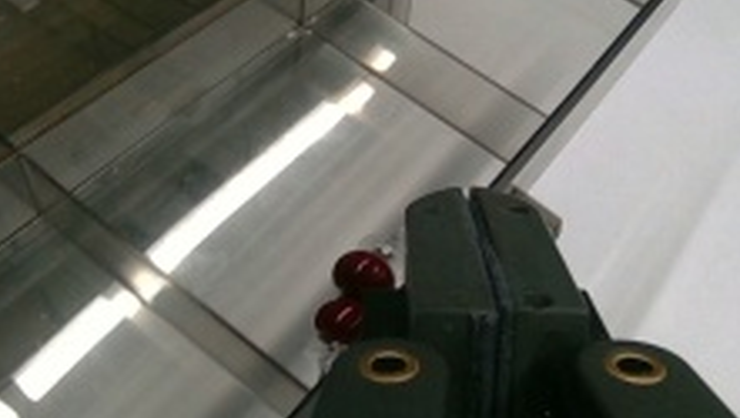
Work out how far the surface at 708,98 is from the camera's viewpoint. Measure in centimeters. 27.1 centimeters.
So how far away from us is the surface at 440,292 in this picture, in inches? 3.3 inches.
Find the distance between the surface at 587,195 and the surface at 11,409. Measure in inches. 7.0 inches.
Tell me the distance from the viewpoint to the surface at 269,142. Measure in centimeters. 24.1 centimeters.
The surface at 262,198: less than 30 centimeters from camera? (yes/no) Yes.
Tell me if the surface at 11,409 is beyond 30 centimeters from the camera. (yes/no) No.
